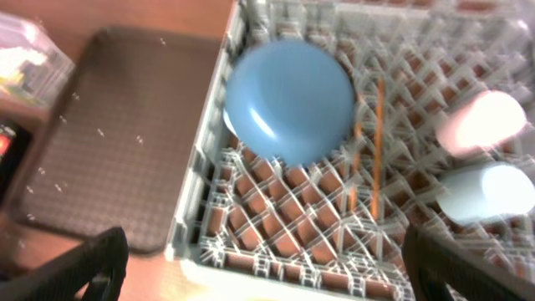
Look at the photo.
Along the direction of approach, how far does the chopstick near (376, 201) lie ahead of the tips? Roughly is fine. -> The chopstick near (376, 201): 0.26 m.
Am I to the right of the chopstick near (376, 201), meaning I should slide left? -> No
